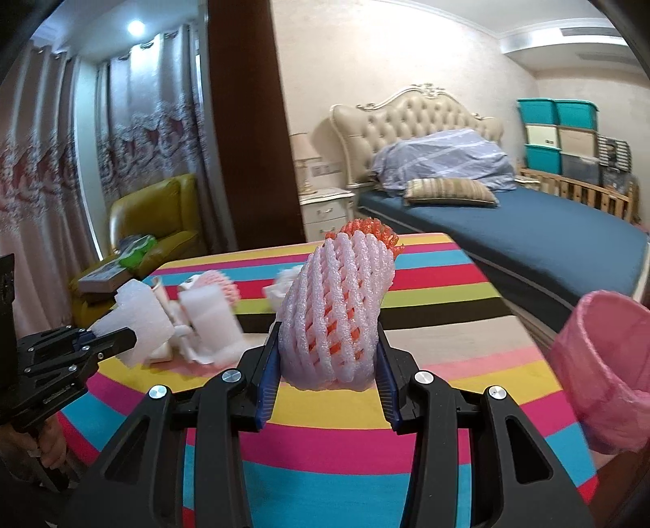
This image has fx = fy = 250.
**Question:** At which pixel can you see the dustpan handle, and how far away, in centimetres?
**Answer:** I don't see any dustpan handle in this image.

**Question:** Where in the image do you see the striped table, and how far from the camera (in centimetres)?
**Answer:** <447, 358>, 23 cm

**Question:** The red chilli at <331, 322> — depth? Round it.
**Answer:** I don't see the red chilli anywhere in the frame.

